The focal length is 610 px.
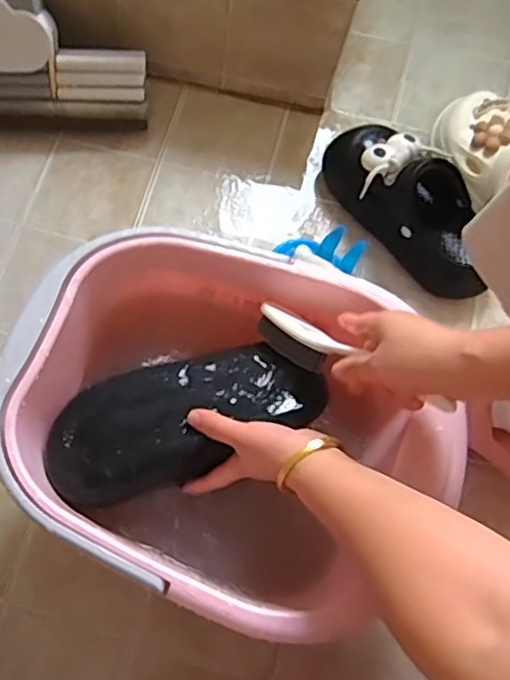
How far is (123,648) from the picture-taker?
2.007 ft

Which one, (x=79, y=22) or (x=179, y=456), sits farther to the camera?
(x=79, y=22)

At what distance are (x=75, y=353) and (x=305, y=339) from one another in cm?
23.4

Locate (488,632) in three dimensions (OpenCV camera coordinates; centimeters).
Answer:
(11.2, 14.3, 30.9)

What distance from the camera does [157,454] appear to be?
1.744ft

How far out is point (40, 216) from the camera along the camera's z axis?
0.80 metres

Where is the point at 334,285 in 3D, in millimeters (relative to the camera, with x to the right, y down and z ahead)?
(69, -48, 581)

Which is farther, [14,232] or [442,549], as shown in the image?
[14,232]

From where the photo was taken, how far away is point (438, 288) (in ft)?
2.63

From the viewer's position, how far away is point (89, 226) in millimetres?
810

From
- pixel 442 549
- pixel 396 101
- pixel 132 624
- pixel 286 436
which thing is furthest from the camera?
pixel 396 101

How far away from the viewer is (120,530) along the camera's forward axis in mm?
541

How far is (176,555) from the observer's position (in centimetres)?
54.7

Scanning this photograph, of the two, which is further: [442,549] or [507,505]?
[507,505]

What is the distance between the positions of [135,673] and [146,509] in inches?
7.82

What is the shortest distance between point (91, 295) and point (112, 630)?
0.35m

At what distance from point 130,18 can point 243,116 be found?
7.81 inches

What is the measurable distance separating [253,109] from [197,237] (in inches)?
15.88

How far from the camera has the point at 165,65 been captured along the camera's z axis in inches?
35.05

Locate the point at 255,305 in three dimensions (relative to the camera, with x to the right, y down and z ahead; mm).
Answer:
(-3, -34, 637)

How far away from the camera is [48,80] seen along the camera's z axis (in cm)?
79.4

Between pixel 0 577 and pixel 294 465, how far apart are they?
0.38 m

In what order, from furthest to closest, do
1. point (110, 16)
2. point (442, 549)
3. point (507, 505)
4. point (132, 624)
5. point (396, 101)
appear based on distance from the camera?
1. point (396, 101)
2. point (110, 16)
3. point (507, 505)
4. point (132, 624)
5. point (442, 549)
